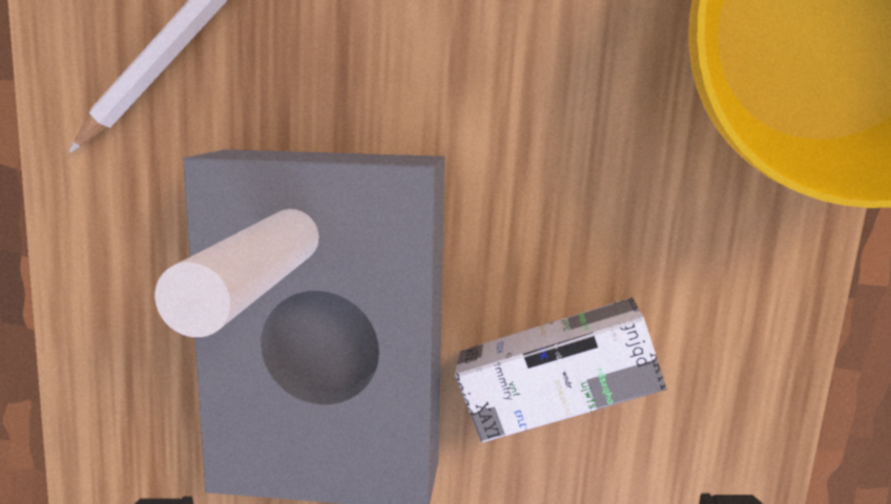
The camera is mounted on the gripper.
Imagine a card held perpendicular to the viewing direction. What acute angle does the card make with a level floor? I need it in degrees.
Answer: around 14 degrees
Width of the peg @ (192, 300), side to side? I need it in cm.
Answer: around 1.5 cm
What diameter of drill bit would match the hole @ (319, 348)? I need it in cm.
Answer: around 3.4 cm
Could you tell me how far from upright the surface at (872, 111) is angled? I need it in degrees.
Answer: around 90 degrees
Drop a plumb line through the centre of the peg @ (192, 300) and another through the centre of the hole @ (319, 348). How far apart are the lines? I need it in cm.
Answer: around 3.3 cm
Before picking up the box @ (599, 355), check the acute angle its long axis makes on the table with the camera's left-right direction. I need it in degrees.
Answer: around 20 degrees
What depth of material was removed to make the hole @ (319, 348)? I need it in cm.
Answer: around 1.2 cm
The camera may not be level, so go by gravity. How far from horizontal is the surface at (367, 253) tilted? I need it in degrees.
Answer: around 0 degrees
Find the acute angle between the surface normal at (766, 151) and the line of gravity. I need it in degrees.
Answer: around 63 degrees
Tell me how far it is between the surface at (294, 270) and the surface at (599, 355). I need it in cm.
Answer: around 8.8 cm
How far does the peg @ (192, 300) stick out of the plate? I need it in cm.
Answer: around 5.9 cm
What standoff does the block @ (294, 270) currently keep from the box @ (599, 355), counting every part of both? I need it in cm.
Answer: around 0.6 cm
